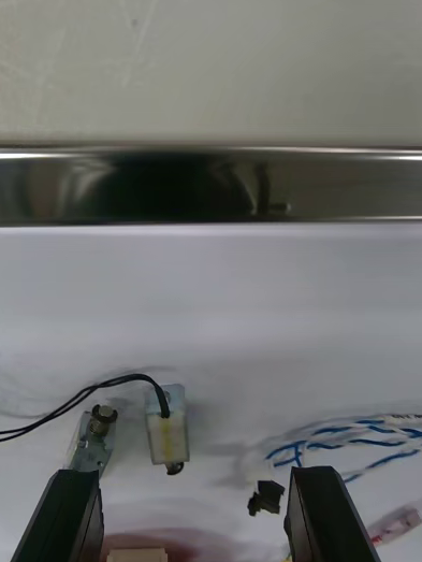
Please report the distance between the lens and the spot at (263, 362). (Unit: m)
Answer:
Depth: 0.118 m.
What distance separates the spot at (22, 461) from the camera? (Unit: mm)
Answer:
Its depth is about 125 mm.
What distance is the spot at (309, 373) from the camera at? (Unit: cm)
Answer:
Depth: 12.2 cm.
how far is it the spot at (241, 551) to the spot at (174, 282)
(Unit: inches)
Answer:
Looks like 4.8 in.
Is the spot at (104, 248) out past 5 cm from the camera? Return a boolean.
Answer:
true
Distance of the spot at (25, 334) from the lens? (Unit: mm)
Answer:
Somewhere near 104 mm.
